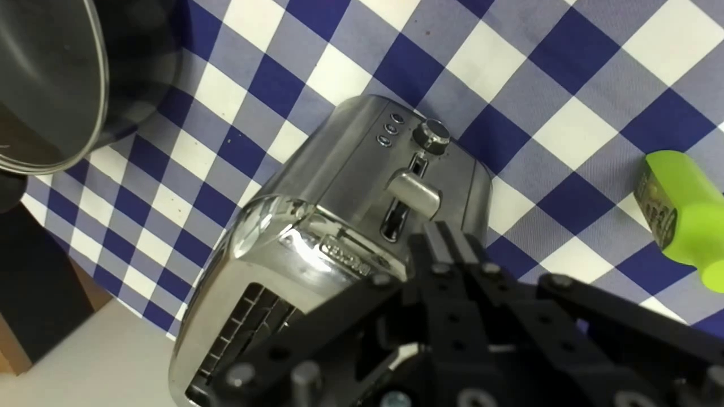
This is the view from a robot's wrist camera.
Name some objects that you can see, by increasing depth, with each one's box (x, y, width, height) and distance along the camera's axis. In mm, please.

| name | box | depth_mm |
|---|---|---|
| silver toaster | [169, 96, 322, 311] | 212 |
| green bottle | [635, 150, 89, 143] | 233 |
| blue checkered tablecloth | [23, 0, 701, 337] | 306 |
| black pot | [0, 0, 180, 211] | 375 |

